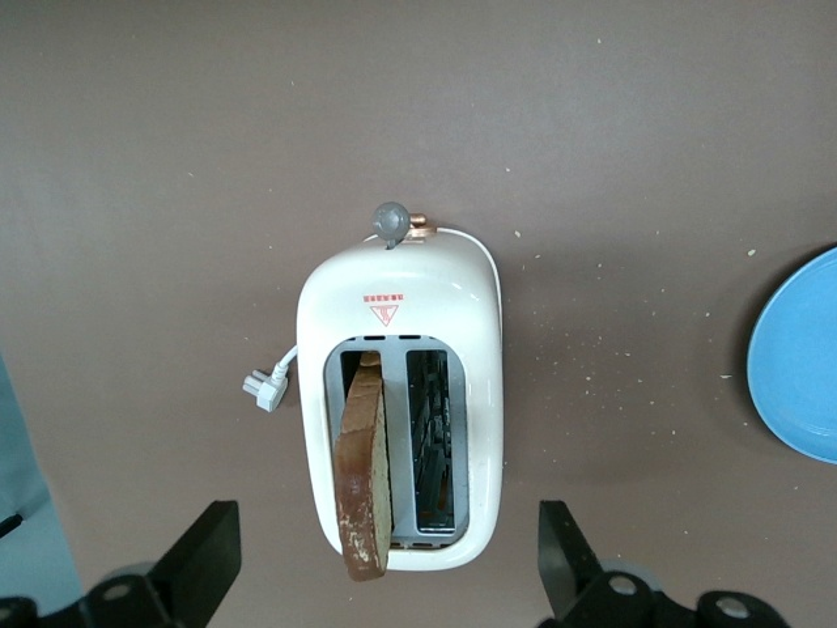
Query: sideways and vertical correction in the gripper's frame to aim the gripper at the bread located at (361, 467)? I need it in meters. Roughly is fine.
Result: 0.02 left and 0.02 down
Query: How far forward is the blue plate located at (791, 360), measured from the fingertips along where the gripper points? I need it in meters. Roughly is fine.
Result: 0.27
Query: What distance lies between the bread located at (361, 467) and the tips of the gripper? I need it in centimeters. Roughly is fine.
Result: 10
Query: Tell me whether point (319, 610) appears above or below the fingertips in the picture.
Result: below
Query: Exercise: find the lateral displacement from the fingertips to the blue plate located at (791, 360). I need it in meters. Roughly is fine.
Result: 0.33 right
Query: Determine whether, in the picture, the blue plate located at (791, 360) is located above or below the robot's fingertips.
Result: above
